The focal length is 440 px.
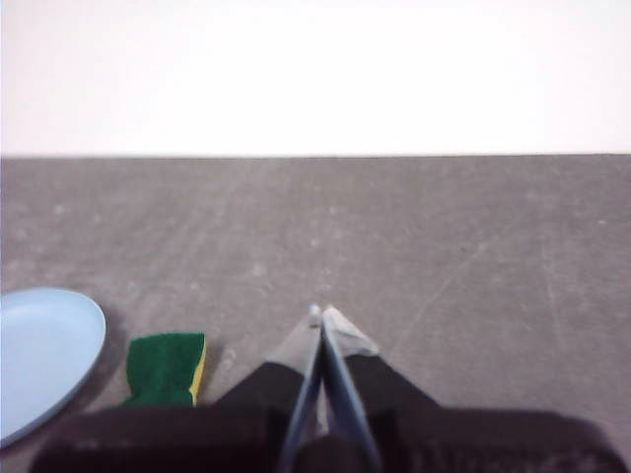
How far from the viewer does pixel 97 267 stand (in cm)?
55.6

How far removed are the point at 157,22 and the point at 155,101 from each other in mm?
133

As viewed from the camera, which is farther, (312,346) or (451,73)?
(451,73)

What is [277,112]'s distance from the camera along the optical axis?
0.783 m

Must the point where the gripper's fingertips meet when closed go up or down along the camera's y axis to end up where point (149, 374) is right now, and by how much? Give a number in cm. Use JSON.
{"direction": "down", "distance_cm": 9.1}

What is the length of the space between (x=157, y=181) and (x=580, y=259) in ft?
2.086

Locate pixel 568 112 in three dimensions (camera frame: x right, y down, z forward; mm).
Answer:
(401, -201, 732)

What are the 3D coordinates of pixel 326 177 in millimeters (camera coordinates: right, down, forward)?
(6, -96, 738)

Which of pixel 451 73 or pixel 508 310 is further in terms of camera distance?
pixel 451 73

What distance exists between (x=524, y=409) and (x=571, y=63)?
0.570 metres

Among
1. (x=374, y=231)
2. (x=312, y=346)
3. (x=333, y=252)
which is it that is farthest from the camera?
(x=374, y=231)

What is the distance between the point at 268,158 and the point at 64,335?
0.469 metres

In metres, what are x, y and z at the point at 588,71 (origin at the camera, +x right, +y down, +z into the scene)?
(0.413, -0.256, 0.696)

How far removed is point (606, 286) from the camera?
0.482 metres

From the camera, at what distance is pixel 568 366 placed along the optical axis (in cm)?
39.8

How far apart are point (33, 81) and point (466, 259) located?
80.1 centimetres

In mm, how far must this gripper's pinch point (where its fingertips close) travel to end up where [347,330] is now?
22

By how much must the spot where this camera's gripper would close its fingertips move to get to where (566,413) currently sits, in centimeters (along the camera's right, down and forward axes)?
(19.6, 11.8, 22.6)

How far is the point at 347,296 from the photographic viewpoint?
0.490 m

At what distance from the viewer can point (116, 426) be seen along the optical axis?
2.13 inches

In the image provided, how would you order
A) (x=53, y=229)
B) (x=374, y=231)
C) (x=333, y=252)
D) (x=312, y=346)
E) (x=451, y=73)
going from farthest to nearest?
(x=451, y=73) > (x=53, y=229) > (x=374, y=231) > (x=333, y=252) > (x=312, y=346)

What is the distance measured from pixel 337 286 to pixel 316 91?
0.395 meters

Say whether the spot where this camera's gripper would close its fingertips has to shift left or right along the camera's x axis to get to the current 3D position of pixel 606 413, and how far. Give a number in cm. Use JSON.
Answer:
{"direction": "right", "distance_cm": 22.7}

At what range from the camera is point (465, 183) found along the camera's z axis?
69.4 centimetres

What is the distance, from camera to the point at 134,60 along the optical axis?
76.0 cm

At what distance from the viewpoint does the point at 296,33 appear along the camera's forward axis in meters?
0.713
